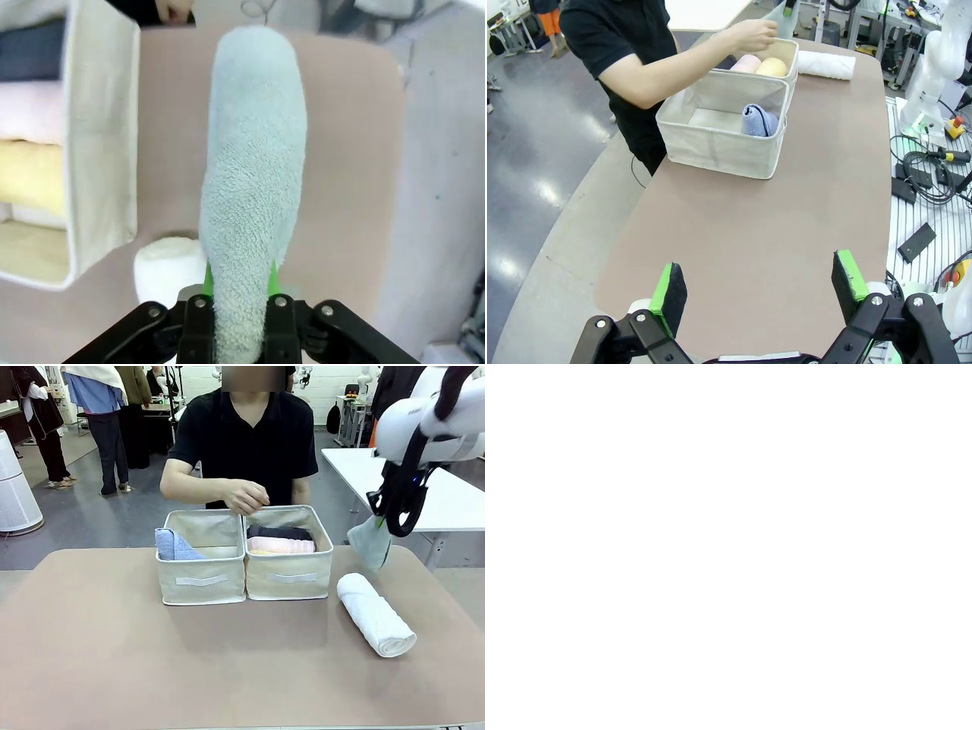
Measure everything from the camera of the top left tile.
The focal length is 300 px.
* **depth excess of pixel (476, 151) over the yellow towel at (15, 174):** 96 centimetres
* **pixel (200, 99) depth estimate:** 34 centimetres
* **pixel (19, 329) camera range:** 39 centimetres
